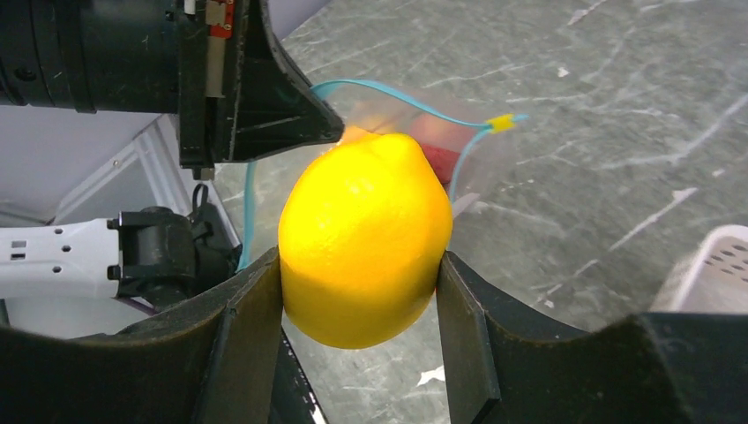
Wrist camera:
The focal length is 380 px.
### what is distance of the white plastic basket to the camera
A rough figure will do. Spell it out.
Thirty-three centimetres

